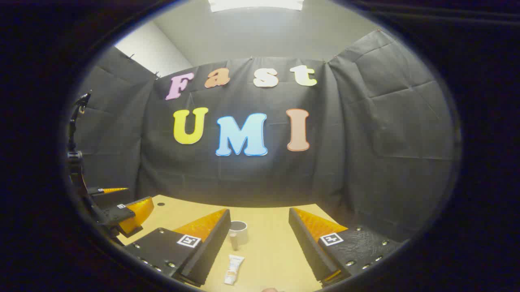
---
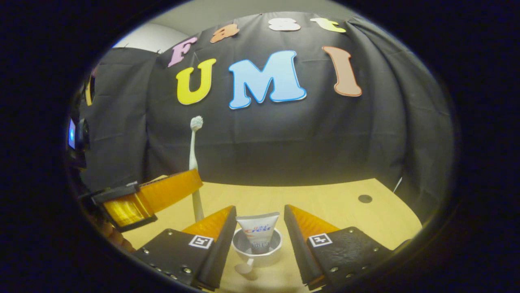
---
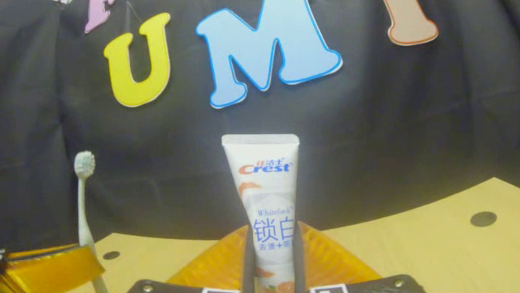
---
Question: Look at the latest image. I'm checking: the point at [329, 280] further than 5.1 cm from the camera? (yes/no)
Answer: Yes

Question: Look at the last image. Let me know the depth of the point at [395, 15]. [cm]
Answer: Roughly 42.9 cm

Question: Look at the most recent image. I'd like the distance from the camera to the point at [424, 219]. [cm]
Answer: Roughly 38.2 cm

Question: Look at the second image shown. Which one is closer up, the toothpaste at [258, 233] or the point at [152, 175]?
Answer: The toothpaste at [258, 233]

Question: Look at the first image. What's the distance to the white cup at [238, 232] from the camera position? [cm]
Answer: Roughly 34.4 cm

